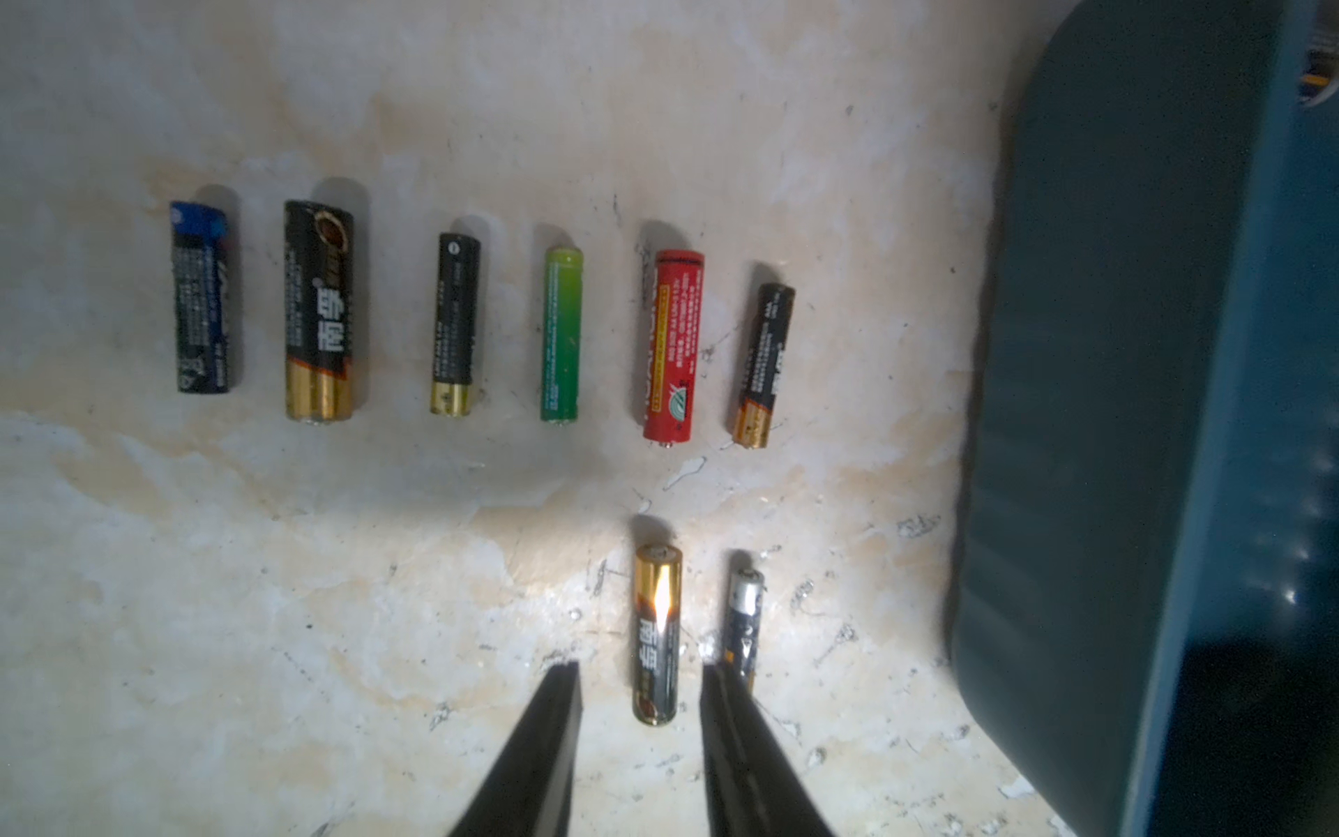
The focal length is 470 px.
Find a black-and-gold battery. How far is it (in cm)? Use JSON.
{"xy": [656, 645], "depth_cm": 13.4}
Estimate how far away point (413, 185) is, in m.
0.121
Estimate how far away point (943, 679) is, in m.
0.164
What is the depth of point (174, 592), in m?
0.128
